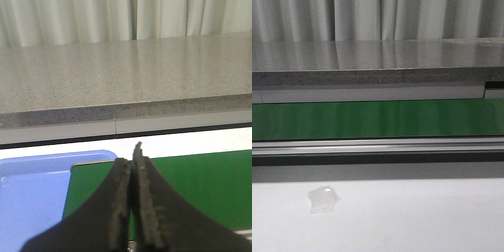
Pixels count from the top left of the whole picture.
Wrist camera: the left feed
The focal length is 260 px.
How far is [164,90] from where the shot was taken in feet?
2.05

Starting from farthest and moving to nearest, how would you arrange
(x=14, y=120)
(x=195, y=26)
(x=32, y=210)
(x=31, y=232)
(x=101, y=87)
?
(x=195, y=26) > (x=101, y=87) > (x=14, y=120) > (x=32, y=210) > (x=31, y=232)

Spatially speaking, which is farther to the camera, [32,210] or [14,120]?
[14,120]

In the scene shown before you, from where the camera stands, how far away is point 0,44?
115.1 centimetres

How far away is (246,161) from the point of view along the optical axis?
16.37 inches

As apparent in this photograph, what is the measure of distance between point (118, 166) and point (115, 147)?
1.591ft

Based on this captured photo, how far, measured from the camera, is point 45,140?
62.4cm

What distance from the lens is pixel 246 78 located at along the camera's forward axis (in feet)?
2.14

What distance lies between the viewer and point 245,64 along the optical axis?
2.438 ft

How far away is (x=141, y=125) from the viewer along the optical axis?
0.62 m

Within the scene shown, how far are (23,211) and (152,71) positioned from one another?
504mm

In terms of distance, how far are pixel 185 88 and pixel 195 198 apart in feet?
1.08

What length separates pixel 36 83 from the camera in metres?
0.73

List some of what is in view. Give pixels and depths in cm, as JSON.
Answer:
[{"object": "blue tray", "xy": [11, 199], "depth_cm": 47.3}, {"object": "belt", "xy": [215, 184], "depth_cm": 38.0}]

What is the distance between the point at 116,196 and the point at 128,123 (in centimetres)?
52.6

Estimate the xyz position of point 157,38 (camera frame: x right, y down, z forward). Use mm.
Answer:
(142, -399, 1152)

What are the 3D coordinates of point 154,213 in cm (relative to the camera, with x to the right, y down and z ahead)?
(0.8, 2.4, 7.3)

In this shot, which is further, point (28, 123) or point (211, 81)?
point (211, 81)
